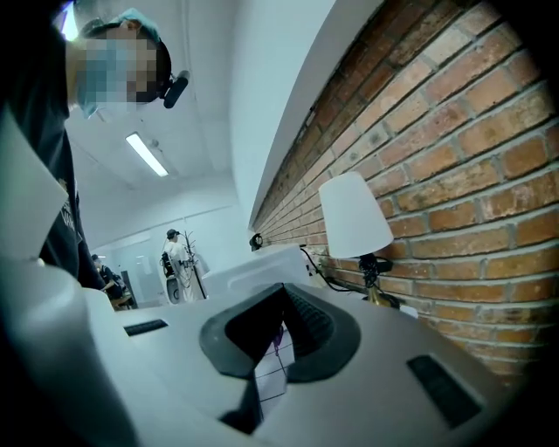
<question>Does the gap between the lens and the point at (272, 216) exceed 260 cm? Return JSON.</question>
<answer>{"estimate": false}</answer>
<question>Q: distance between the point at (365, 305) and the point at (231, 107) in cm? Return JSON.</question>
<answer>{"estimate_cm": 210}</answer>
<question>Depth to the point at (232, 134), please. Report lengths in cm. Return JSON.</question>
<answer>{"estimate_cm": 164}</answer>
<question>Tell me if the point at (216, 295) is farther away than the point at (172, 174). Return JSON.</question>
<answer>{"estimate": false}</answer>
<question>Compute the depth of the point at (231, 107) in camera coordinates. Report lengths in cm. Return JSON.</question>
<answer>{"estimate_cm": 135}</answer>
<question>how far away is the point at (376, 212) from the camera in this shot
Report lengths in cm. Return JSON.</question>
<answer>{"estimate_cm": 25}</answer>
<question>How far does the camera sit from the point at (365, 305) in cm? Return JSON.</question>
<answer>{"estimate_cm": 7}</answer>
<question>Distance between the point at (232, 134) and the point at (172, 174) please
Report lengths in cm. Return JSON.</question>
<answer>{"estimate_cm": 207}</answer>
